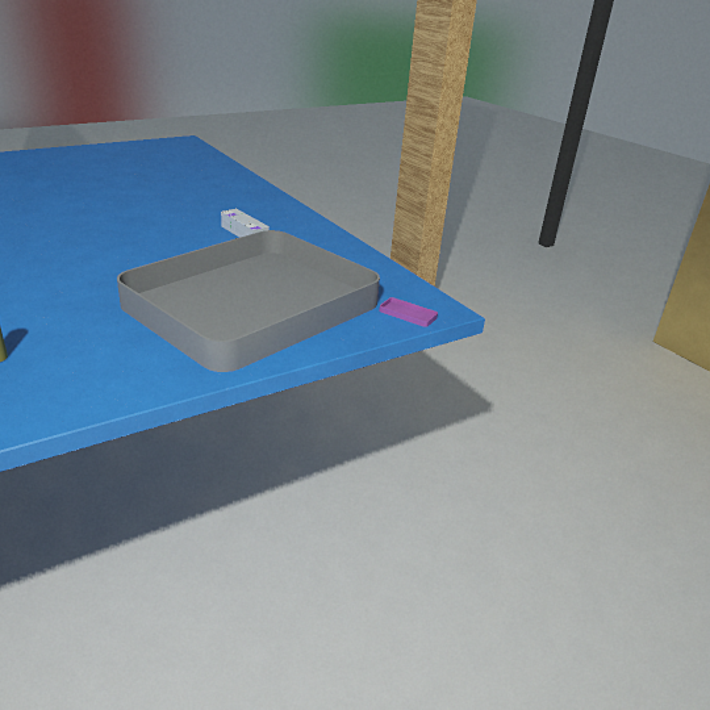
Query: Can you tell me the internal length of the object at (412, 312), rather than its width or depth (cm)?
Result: 9
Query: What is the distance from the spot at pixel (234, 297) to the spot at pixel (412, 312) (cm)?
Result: 29
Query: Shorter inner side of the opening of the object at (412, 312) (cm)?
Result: 4
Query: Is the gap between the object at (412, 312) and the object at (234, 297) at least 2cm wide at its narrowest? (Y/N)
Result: N
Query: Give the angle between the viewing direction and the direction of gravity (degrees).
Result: 59
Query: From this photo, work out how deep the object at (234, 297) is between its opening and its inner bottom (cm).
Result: 4
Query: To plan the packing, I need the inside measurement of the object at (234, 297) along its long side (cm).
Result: 34
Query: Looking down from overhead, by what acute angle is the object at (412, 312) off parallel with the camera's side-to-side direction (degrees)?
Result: 32
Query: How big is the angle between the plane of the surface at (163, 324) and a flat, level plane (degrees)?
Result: 90
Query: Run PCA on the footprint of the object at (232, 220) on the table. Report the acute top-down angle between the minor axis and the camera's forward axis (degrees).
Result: 50
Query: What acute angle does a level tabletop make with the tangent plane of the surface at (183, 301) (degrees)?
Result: 0
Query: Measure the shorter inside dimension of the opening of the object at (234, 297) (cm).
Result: 28
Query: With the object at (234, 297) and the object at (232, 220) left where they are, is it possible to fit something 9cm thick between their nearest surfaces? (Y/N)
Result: N
